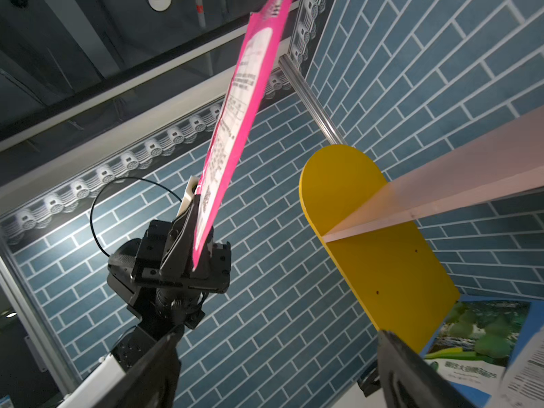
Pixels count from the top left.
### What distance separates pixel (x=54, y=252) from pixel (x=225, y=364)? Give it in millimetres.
~566 mm.

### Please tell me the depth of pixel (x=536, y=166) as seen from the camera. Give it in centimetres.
~15.2 cm.

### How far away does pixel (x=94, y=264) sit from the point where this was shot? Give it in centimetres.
~64.3 cm.

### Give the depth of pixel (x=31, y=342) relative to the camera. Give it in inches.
~25.8 in.

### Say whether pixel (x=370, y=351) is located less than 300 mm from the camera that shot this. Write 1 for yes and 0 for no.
0

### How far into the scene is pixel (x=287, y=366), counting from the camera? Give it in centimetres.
~68.7 cm.

